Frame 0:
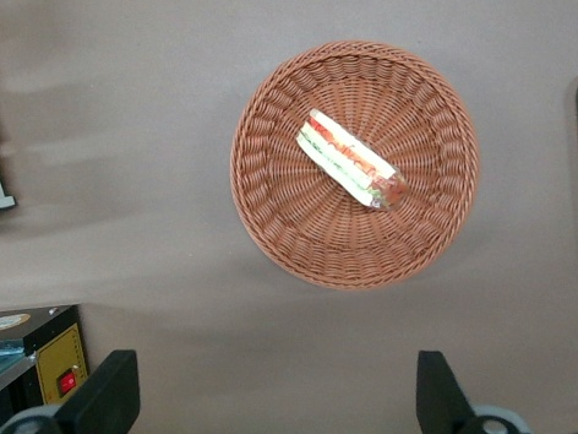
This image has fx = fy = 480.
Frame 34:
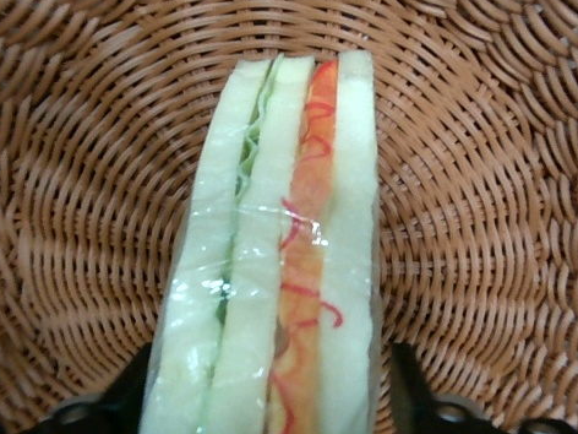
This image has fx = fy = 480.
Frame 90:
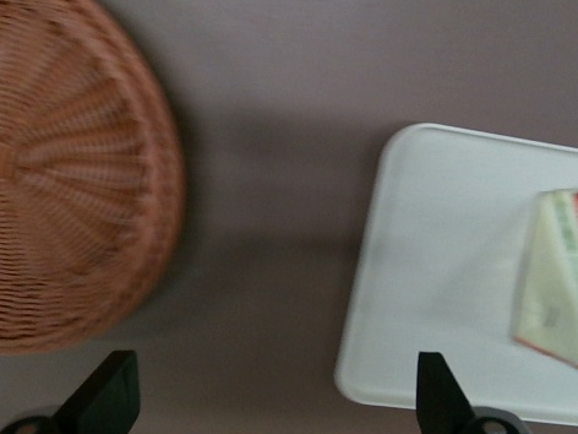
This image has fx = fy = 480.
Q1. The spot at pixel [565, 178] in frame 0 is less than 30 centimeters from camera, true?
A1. No.

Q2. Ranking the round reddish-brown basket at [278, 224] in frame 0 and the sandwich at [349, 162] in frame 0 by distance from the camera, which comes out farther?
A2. The round reddish-brown basket.

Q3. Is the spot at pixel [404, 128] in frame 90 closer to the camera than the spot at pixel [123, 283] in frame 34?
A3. No.

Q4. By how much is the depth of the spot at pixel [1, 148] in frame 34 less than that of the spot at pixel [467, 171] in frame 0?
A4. 35.7 centimeters.

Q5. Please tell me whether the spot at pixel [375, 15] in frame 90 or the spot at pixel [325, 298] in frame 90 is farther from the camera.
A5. The spot at pixel [325, 298] in frame 90.

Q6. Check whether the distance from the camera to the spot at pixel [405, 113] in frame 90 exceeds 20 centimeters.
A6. Yes.

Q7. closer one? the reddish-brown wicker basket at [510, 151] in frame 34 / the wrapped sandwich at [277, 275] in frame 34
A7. The wrapped sandwich.

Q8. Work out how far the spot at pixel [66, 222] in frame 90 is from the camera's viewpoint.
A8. 38.5 centimeters.

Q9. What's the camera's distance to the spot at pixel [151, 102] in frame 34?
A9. 17.9 centimeters.

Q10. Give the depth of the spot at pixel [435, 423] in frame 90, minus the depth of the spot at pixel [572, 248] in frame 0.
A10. -47.4 centimeters.

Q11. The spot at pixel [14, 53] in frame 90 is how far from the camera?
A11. 34.3 centimeters.

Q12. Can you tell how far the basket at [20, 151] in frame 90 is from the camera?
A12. 36.7 centimeters.

